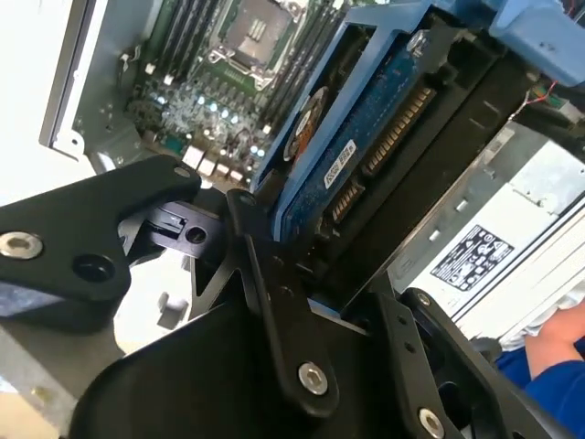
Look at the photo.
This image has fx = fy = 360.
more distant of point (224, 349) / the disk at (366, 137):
the disk at (366, 137)
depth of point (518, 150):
309 millimetres
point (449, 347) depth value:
101 millimetres
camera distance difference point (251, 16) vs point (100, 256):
297 millimetres
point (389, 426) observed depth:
68 millimetres
